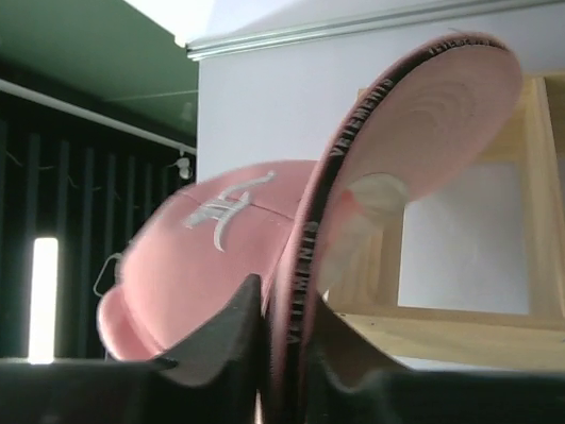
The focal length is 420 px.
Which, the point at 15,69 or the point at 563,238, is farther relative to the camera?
the point at 15,69

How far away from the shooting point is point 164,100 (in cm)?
182.4

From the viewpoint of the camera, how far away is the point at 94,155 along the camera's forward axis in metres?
2.131

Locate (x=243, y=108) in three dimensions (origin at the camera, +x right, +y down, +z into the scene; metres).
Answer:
(-0.092, -0.241, 0.983)

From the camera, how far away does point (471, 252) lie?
0.798m

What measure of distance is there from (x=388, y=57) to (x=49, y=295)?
1.793m

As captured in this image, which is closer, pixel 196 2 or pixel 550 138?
pixel 550 138

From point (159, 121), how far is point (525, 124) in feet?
5.793

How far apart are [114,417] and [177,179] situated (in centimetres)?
269.4

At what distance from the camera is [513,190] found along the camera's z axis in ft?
2.553

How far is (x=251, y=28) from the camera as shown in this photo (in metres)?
0.928

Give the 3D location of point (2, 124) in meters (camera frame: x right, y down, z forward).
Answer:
(-1.137, -0.354, 1.706)

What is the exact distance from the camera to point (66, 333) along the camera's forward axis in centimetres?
197.1

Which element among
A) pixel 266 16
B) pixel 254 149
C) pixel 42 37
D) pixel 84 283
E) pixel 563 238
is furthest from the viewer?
pixel 84 283

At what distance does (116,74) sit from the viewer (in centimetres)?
163.8

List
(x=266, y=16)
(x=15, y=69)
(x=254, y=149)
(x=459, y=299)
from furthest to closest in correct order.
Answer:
1. (x=15, y=69)
2. (x=254, y=149)
3. (x=266, y=16)
4. (x=459, y=299)

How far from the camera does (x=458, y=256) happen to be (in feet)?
2.647

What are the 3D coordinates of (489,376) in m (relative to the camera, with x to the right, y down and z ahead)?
(0.017, 0.014, 0.033)

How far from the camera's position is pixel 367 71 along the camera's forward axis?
34.35 inches

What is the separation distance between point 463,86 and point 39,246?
207.1 centimetres

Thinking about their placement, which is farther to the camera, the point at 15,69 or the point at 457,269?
the point at 15,69

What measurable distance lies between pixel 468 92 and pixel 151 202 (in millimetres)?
2467

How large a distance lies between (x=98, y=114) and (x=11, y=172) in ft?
1.457
